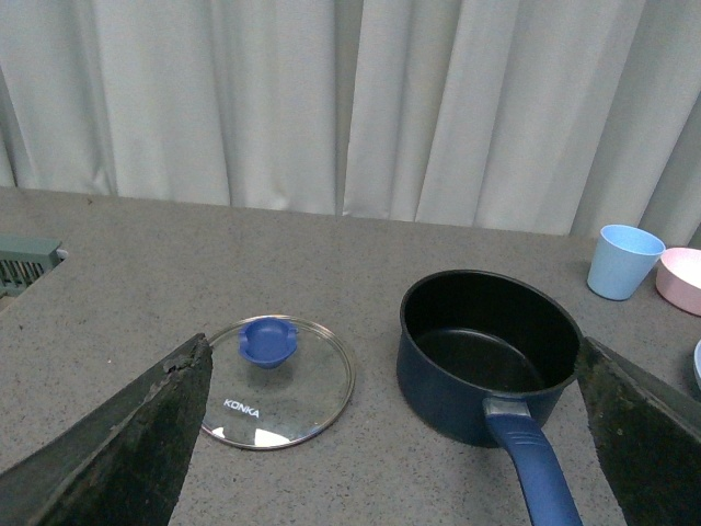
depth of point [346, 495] 346 millimetres
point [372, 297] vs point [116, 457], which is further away point [372, 297]
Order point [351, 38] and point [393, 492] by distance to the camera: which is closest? point [393, 492]
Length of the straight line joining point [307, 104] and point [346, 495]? 521 millimetres
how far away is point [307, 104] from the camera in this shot 643 millimetres
